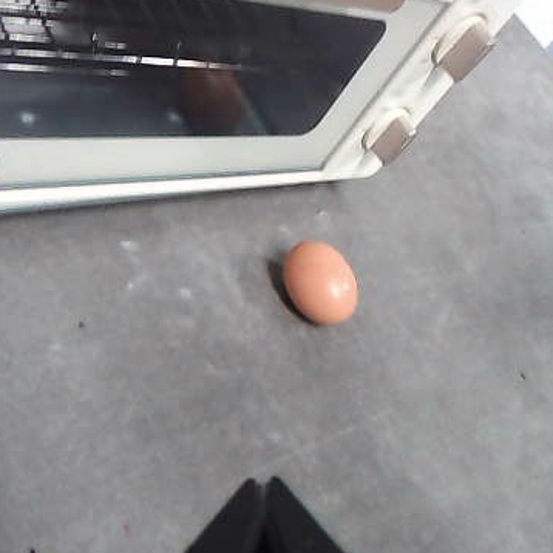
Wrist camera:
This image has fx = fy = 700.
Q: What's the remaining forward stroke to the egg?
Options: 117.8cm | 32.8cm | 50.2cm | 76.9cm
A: 32.8cm
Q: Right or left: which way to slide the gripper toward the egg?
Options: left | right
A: right
